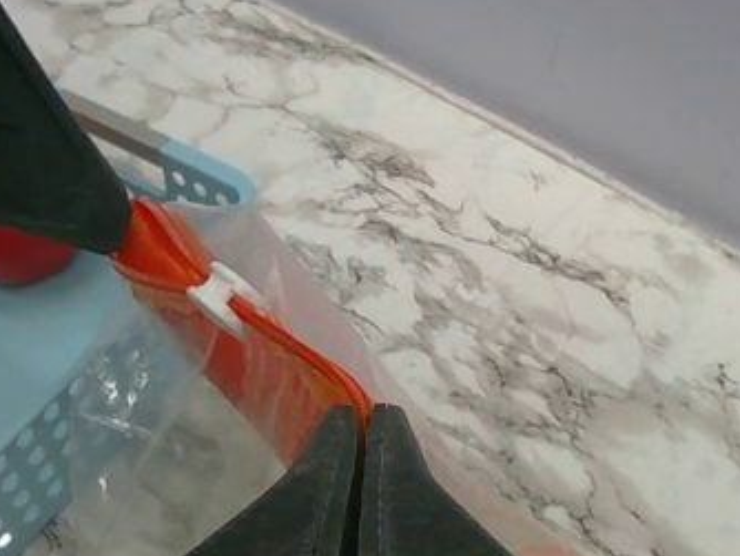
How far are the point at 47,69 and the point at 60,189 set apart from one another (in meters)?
0.480

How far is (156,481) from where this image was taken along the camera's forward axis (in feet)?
1.398

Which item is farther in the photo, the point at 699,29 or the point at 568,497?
the point at 699,29

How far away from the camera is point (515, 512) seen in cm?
41.2

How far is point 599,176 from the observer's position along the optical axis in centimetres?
56.7

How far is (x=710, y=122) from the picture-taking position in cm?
50.0

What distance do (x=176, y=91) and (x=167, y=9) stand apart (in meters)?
0.105

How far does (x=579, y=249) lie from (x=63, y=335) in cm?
30.2

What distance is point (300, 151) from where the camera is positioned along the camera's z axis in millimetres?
583

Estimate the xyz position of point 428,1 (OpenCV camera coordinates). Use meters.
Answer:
(0.040, -0.188, 0.597)

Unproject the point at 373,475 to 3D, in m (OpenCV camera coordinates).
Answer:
(0.000, 0.025, 0.110)

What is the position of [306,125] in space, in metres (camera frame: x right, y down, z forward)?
(-0.043, -0.104, 0.601)

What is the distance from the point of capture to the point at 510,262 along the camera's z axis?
517mm

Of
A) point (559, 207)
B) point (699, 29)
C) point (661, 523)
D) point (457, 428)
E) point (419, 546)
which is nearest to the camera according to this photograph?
point (419, 546)

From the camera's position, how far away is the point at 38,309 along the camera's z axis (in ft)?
1.629

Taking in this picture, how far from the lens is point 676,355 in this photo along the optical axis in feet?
1.546

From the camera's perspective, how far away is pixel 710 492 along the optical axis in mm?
416

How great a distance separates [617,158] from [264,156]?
23.0 centimetres

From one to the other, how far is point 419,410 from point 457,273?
98 mm

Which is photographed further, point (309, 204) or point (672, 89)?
point (309, 204)

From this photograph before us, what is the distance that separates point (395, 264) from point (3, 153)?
0.330m

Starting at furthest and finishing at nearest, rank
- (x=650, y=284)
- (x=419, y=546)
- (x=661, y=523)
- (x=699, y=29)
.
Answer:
(x=650, y=284), (x=699, y=29), (x=661, y=523), (x=419, y=546)

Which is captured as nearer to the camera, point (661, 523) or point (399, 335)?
point (661, 523)
